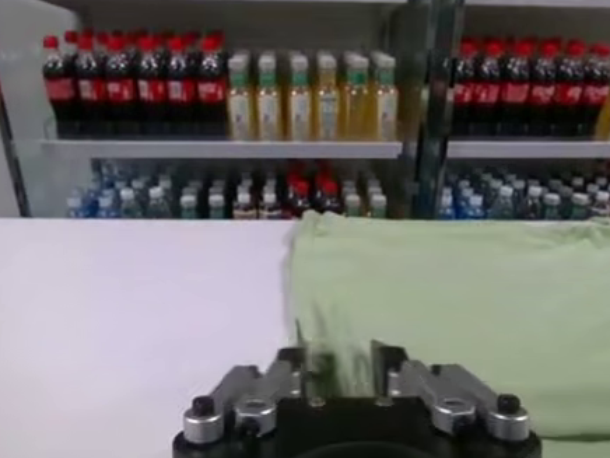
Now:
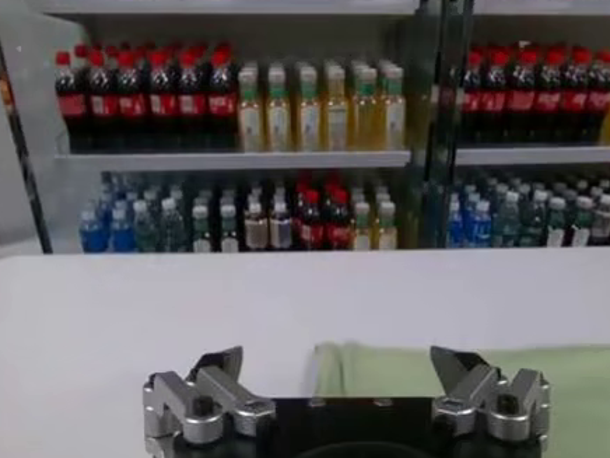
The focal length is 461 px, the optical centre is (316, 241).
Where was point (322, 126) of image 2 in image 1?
[313, 115]
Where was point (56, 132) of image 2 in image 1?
[44, 117]
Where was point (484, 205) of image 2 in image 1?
[477, 199]
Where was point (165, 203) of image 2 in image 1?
[153, 192]
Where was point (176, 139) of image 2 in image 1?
[165, 126]
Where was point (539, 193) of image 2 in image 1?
[533, 189]
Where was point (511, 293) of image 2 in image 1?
[487, 265]
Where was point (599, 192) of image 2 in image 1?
[595, 189]
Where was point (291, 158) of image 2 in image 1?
[282, 148]
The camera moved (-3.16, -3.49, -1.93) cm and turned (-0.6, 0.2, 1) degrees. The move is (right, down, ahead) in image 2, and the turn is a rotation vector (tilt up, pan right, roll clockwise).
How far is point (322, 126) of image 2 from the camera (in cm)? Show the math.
In image 1: (313, 115)
Lens distortion: small
Without the rotation = (313, 115) rotated by (0.6, -0.2, -1) degrees = (309, 110)
Parallax in y = 110 - 126 = -16 px
Pixels from centre = 110 - 241 = -131 px
Depth = (focal length * move down - pixels from centre * move ahead) / parallax = (461 * (-3.49) - (-131) * (-1.93)) / (-16) = (-1608.89 - 252.83) / (-16) = -1861.72 / (-16) = 116.4 cm
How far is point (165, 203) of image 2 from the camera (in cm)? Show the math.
In image 1: (153, 192)
Lens distortion: small
Without the rotation = (153, 192) rotated by (0.6, -0.2, -1) degrees = (150, 190)
Parallax in x = 150 - 165 = -15 px
Pixels from centre = 150 - 316 = -166 px
Depth = (focal length * move right - pixels from centre * move ahead) / parallax = (461 * (-3.16) - (-166) * (-1.93)) / (-15) = (-1456.76 - 320.38) / (-15) = -1777.14 / (-15) = 118.5 cm
